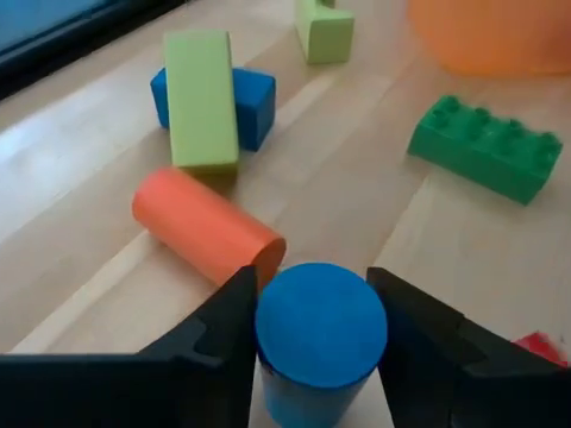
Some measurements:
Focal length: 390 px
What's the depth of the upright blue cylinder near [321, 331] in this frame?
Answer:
8.1cm.
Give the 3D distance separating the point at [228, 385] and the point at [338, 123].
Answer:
19.2cm.
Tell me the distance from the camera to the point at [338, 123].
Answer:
23.0cm.
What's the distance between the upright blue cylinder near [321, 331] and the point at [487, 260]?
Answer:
12.2cm.
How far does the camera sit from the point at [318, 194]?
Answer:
19.3cm.
